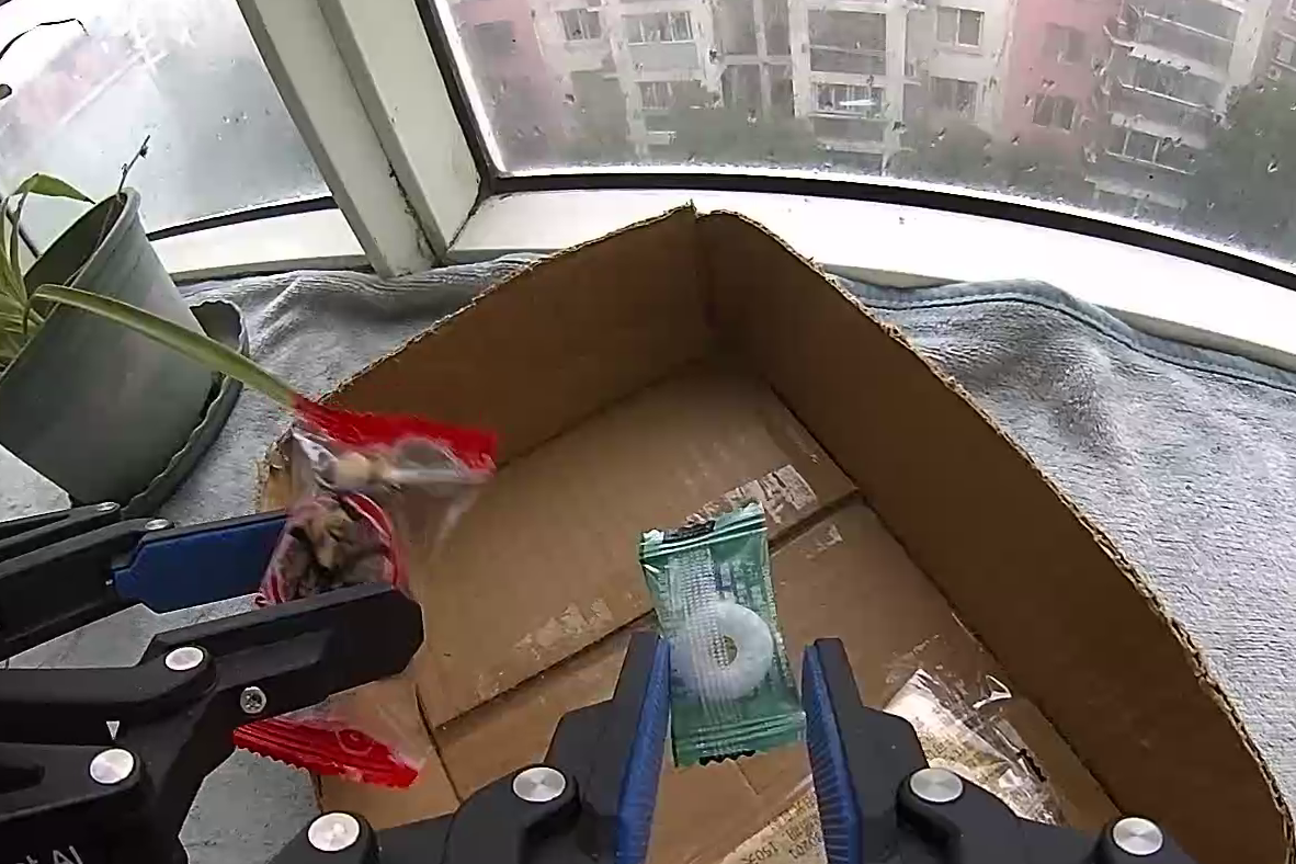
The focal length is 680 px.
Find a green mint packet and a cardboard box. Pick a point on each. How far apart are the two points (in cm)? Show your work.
Green mint packet: at (709, 577), depth ~ 12.2 cm
Cardboard box: at (667, 368), depth ~ 24.0 cm
Difference in the image plane ~ 6.2 cm
Depth difference = 24.0 - 12.2 = 11.8 cm
Straight-line distance = sqrt(difference in the image plane**2 + depth difference**2) = sqrt(6.2**2 + 11.8**2) = 13.3 cm
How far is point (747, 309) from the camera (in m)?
0.219
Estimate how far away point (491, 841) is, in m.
0.066
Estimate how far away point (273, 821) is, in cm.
17.0
